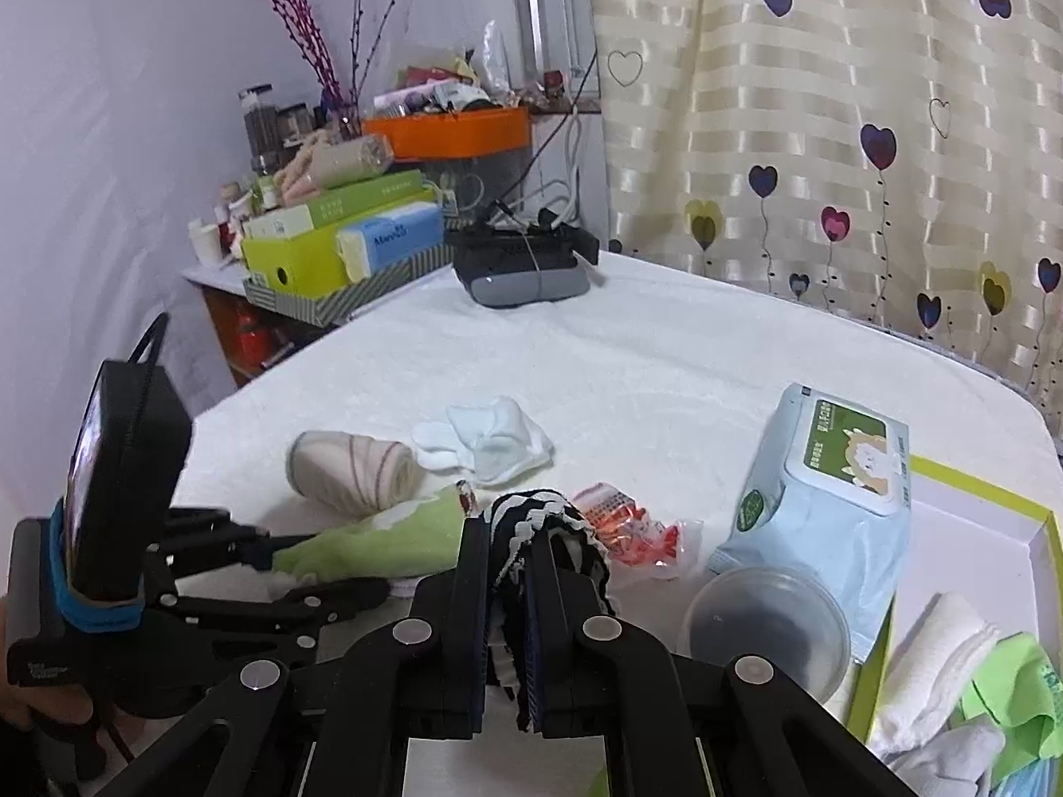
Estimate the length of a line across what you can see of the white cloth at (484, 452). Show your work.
True size ≈ 4.8 cm
Edges: (475, 407), (491, 486)
Size in the image = √((491 − 475)² + (486 − 407)²) = 81 px
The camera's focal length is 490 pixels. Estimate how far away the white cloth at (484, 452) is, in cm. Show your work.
Depth = focal length × true size / size in the image = 490 × 4.8 / 81 = 29.0 cm
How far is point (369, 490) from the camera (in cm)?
27.1
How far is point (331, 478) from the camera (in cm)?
27.5
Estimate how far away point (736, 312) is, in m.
0.466
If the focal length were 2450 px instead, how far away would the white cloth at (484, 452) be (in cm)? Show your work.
Depth = focal length × true size / size in the image = 2450 × 4.8 / 81 = 145.2 cm
